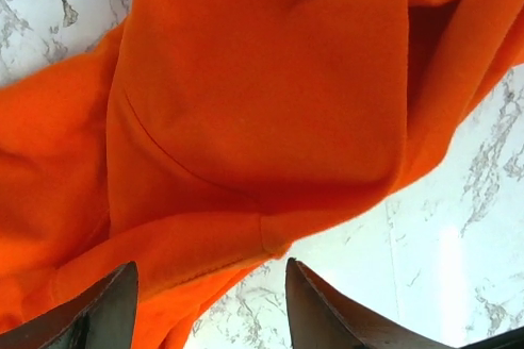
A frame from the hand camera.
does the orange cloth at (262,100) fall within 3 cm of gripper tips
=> no
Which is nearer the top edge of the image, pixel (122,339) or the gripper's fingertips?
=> the gripper's fingertips
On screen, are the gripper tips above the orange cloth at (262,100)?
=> no
